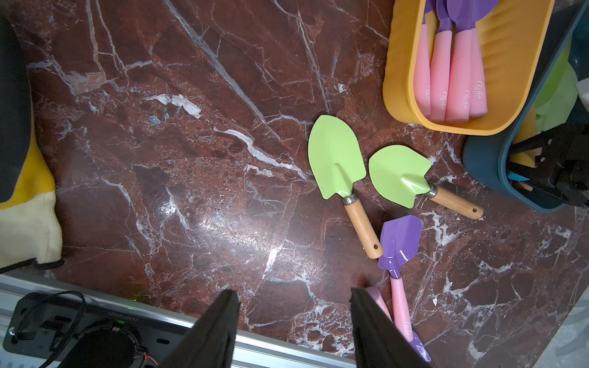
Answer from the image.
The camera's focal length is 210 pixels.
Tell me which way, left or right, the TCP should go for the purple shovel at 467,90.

Right, that's it.

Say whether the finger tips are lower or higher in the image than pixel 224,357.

In the image, the finger tips appear higher than pixel 224,357.

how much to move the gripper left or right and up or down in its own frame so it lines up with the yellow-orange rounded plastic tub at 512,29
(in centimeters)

It's 26.7 cm right and 13.1 cm up.

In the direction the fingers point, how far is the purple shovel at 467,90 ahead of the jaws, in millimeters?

212 mm or so.

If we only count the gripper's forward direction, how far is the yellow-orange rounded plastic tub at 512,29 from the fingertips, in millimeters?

Something like 240 mm.

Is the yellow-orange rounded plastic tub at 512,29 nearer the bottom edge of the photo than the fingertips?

No.

